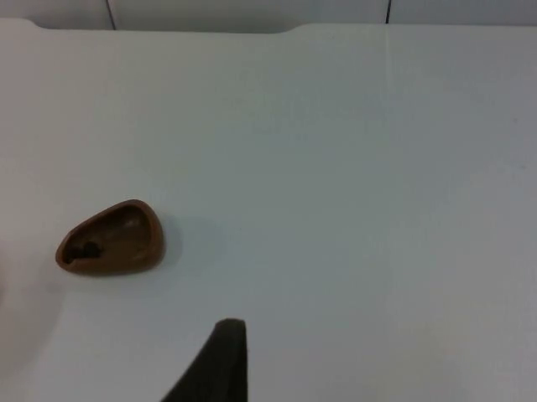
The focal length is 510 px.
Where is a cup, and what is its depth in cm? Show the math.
Pixel: (112, 239)
Opposite edges: (56, 262), (162, 227)
Apparent size = √((162 - 56)² + (262 - 227)²) = 112 px
Physical size ≈ 9.5 cm
Depth = focal length · physical size / apparent size = 510 · 9.5 / 112 = 43.3 cm
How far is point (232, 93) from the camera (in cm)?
63.1
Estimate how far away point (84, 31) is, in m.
0.739
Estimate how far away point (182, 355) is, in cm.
41.0
